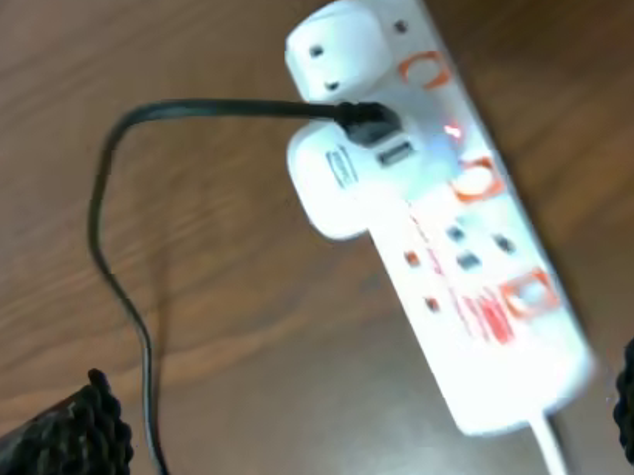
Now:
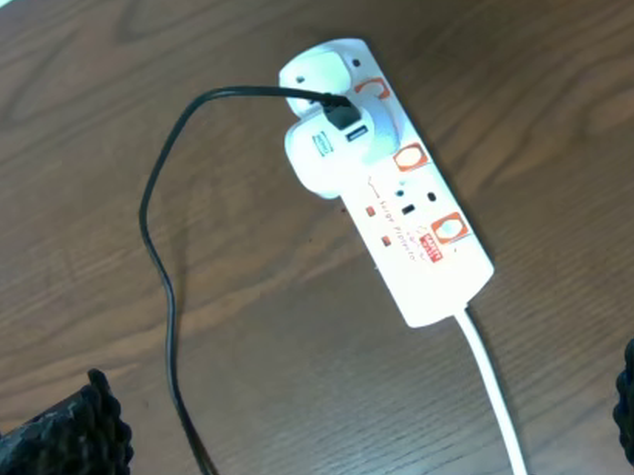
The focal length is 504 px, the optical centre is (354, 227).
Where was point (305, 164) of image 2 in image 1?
[316, 197]
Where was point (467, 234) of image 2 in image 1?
[555, 305]
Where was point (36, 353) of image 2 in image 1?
[1, 380]
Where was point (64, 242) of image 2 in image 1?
[26, 248]
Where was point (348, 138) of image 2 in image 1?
[381, 161]
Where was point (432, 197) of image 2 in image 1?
[505, 245]
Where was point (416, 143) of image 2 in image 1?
[485, 158]
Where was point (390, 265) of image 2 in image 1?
[436, 341]
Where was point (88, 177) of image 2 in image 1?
[51, 167]
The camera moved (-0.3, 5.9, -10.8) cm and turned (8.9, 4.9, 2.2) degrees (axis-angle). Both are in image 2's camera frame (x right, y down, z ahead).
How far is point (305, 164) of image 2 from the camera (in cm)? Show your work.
Same point in image 1: (316, 197)
Lens distortion: small
Corrected for the turn = (316, 197) rotated by (-8.9, -4.9, -2.2) degrees = (272, 278)
Parallax in y = 278 - 164 = 114 px
Pixels from centre = 278 - 227 = 51 px
Depth = (focal length * move down - pixels from centre * move ahead) / parallax = (504 * 5.9 - 51 * (-10.8)) / 114 = (2973.6 - (-550.8)) / 114 = 3524.4 / 114 = 30.9 cm
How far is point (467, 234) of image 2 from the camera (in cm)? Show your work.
Same point in image 1: (555, 305)
Lens distortion: small
Corrected for the turn = (555, 305) rotated by (-8.9, -4.9, -2.2) degrees = (517, 377)
Parallax in y = 377 - 234 = 143 px
Pixels from centre = 377 - 227 = 150 px
Depth = (focal length * move down - pixels from centre * move ahead) / parallax = (504 * 5.9 - 150 * (-10.8)) / 143 = (2973.6 - (-1620)) / 143 = 4593.6 / 143 = 32.1 cm
